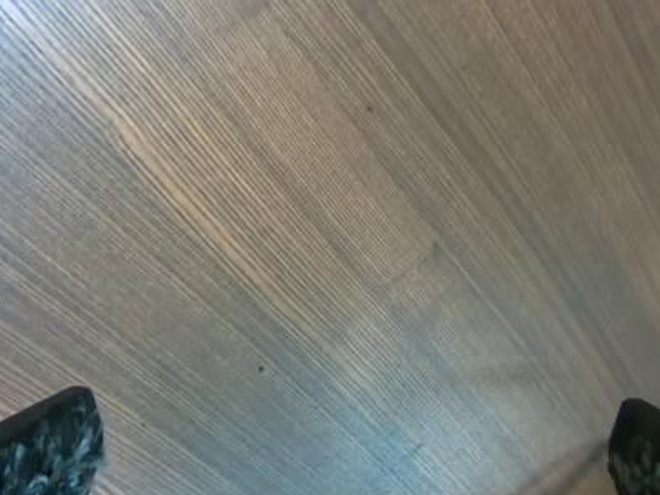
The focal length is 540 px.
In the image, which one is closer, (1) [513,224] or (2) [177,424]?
(2) [177,424]

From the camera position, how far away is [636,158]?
36.3 cm

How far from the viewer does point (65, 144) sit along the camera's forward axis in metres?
0.249

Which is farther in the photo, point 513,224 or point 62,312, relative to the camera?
point 513,224

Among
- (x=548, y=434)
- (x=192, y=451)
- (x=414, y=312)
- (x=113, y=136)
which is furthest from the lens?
(x=548, y=434)

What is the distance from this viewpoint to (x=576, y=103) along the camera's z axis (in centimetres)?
33.6

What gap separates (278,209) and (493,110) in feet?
0.474

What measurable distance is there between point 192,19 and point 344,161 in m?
0.103

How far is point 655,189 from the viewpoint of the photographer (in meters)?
0.375

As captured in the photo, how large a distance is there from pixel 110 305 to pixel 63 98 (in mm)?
99

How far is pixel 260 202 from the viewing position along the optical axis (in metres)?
0.284

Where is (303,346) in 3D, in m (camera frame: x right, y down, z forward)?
(-0.015, 0.056, 0.310)

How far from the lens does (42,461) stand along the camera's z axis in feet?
0.270

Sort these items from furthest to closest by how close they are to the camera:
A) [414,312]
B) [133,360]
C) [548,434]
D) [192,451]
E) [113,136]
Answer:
[548,434] > [414,312] > [192,451] > [133,360] > [113,136]

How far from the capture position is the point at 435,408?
350mm

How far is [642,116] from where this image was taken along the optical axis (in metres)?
0.357

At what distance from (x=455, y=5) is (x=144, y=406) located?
27.6 centimetres

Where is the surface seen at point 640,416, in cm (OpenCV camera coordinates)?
(5.1, 2.8, 8.5)

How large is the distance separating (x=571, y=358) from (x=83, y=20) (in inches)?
14.43

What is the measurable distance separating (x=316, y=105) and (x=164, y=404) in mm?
177

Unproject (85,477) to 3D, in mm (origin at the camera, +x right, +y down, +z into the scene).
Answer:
(-42, 39, 95)

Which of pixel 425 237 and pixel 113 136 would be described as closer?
pixel 113 136

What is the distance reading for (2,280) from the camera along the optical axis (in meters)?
0.253
